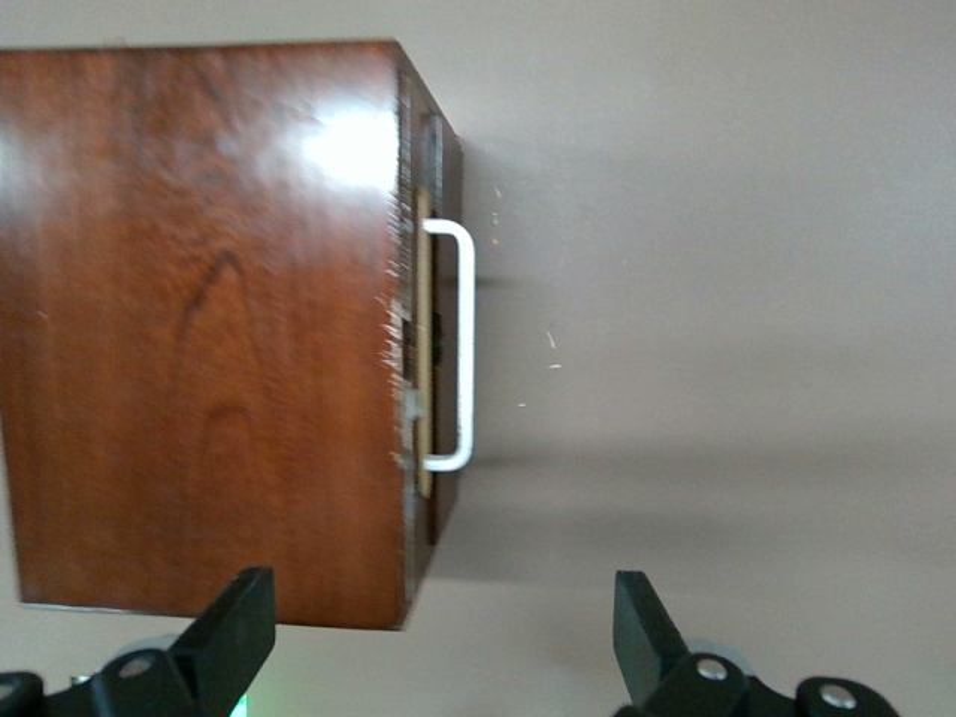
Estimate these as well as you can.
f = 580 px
| hand-cam up/down offset from the gripper axis to the handle located at (462, 342) | Up by 2.3 inches. |
| remaining stroke from fingertips to the handle located at (462, 342) | 8.6 inches. |
